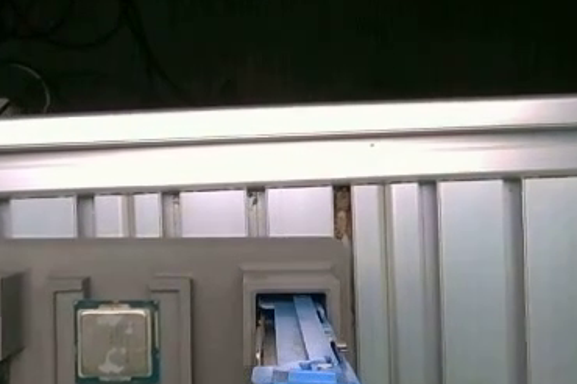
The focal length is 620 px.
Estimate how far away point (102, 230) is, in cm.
28.8
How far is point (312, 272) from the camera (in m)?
0.273
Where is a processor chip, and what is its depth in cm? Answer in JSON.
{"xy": [114, 331], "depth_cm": 26.9}
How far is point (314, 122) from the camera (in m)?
0.287
